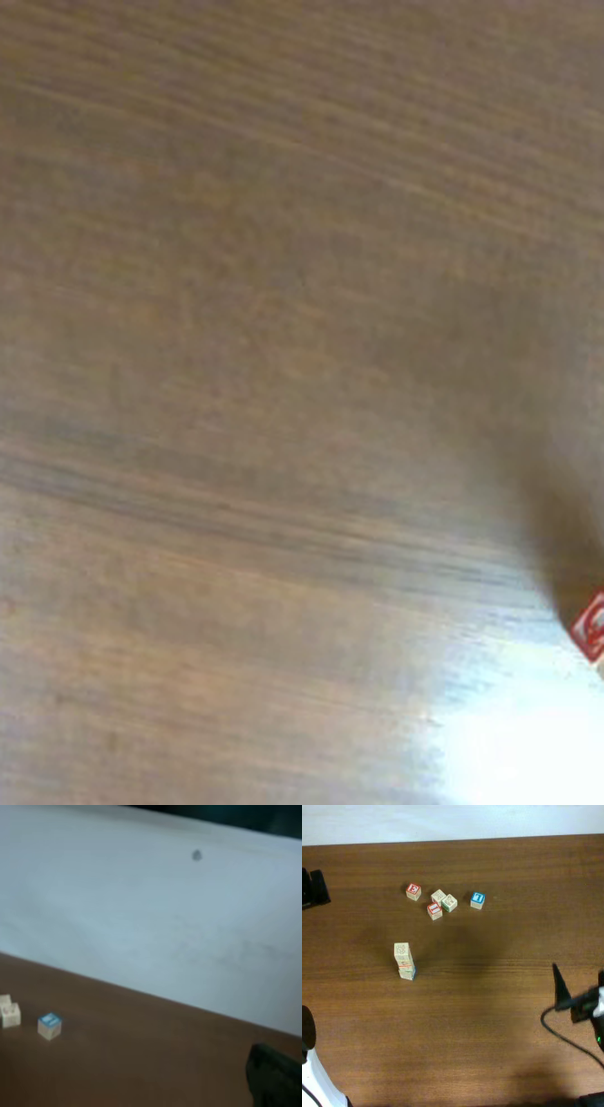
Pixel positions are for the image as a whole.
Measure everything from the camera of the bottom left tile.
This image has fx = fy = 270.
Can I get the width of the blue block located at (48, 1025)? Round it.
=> about 0.04 m
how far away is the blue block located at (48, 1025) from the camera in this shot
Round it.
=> about 0.48 m
